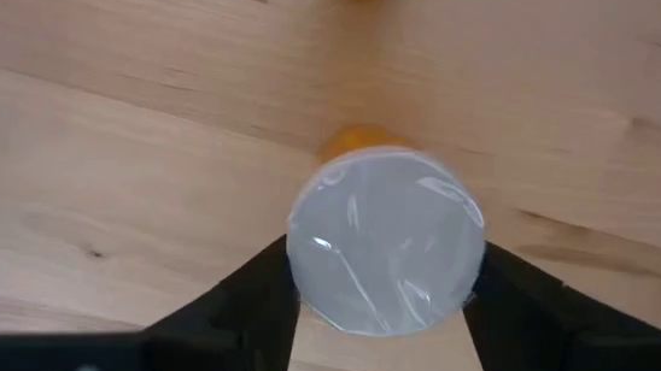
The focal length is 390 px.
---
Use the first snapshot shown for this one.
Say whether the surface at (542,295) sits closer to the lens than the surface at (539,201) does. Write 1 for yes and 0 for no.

1

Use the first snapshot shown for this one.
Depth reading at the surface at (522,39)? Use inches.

Approx. 5.3 inches

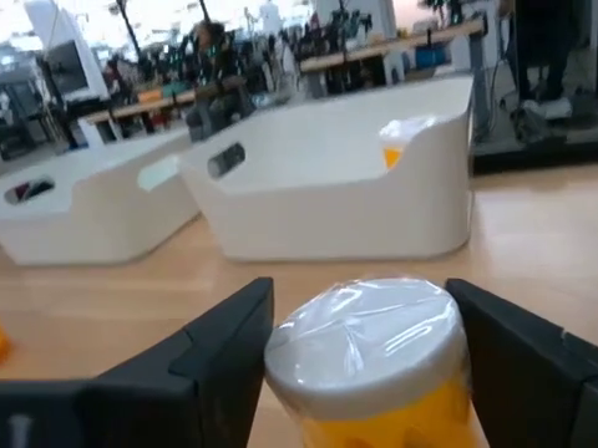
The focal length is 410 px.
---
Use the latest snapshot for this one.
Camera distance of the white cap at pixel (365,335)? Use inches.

Approx. 3.4 inches

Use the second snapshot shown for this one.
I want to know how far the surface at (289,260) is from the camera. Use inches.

Approx. 11.4 inches

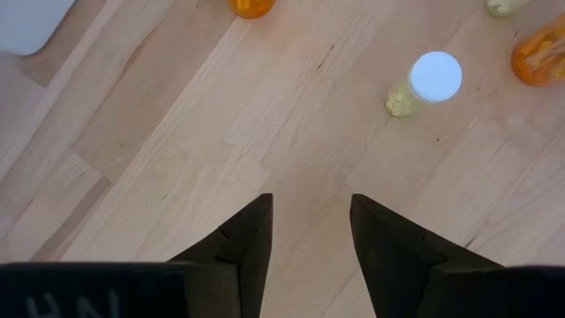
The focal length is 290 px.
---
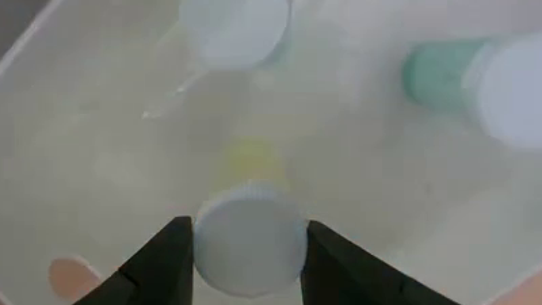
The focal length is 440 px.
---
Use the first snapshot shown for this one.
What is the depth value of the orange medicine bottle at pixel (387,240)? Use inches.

Approx. 3.4 inches

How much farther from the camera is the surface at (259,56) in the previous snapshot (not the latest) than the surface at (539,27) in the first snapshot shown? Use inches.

3.4 inches

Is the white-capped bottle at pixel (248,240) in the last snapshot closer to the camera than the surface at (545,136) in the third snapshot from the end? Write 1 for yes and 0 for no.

1

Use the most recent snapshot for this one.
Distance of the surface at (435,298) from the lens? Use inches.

Approx. 2.7 inches

